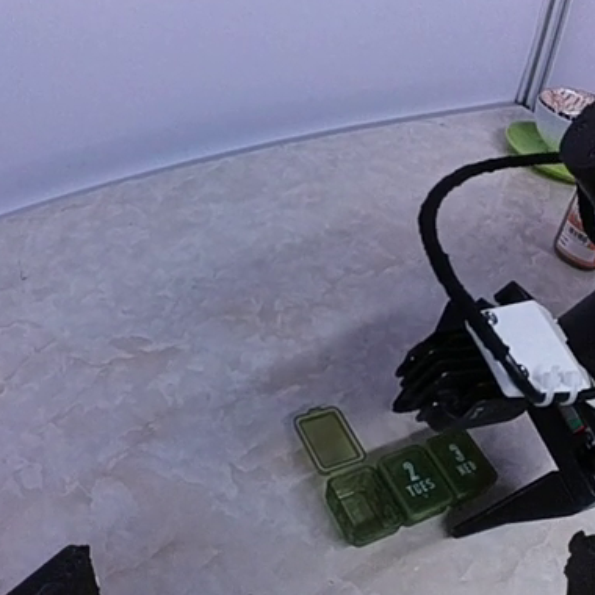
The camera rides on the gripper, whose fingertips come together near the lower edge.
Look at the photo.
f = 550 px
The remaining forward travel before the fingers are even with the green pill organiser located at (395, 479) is 0.145 m.
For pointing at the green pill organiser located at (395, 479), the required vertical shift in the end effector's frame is down.
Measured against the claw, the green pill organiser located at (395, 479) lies right.
